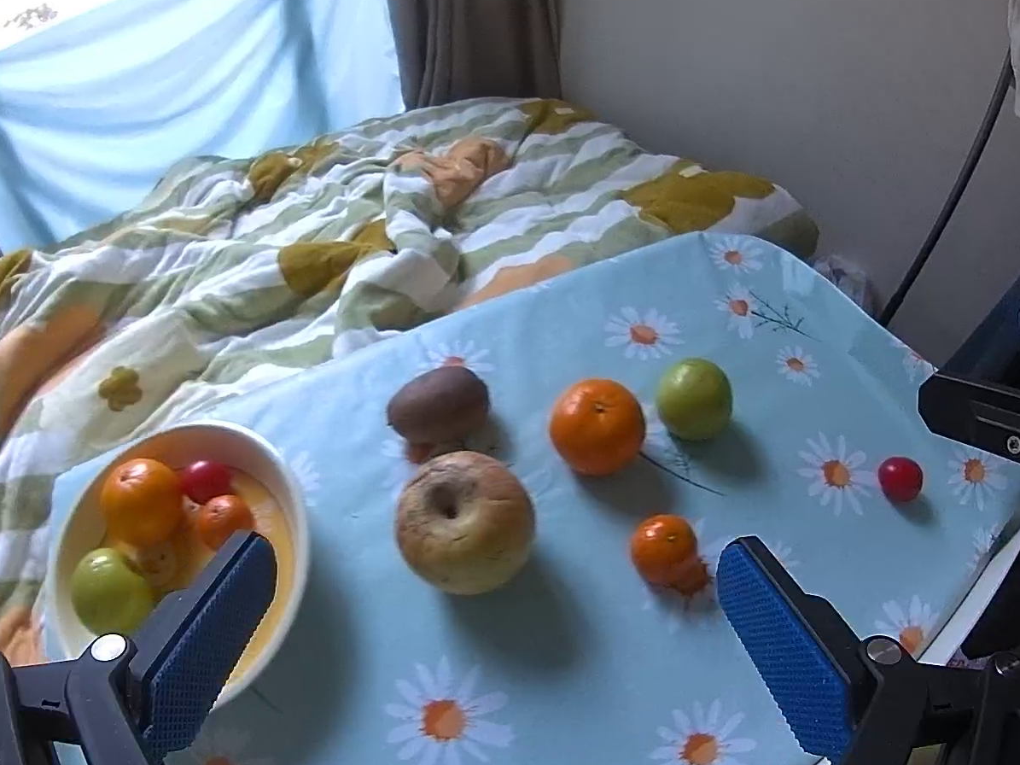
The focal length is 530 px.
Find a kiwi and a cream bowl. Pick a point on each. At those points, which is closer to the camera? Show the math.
Kiwi: pixel (437, 400), depth ≈ 32.5 cm
Cream bowl: pixel (286, 501), depth ≈ 29.2 cm
Comparison: 29.2 < 32.5
Answer: cream bowl
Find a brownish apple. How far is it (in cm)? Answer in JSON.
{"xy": [465, 522], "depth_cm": 23.9}
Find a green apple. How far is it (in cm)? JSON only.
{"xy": [693, 399], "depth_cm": 30.4}
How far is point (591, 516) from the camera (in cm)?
30.1
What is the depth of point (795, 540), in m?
0.277
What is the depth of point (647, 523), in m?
0.269
